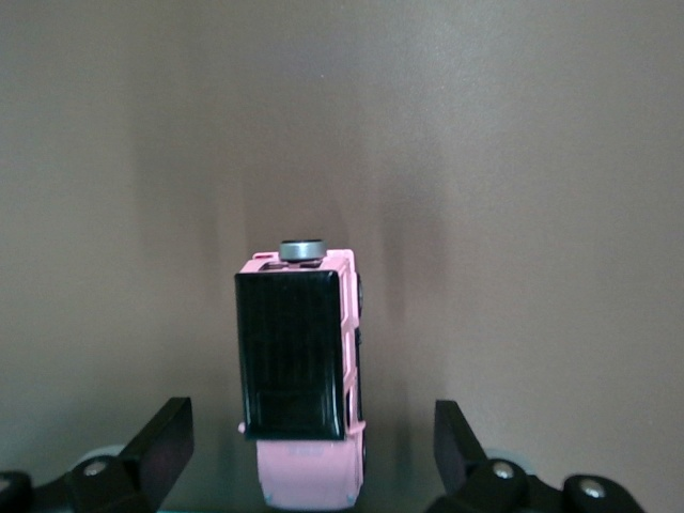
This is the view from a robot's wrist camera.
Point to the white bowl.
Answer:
I don't see the white bowl anywhere in the frame.
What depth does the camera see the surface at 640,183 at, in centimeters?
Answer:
About 17.6 centimeters.
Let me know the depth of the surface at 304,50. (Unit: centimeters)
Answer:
About 18.6 centimeters.
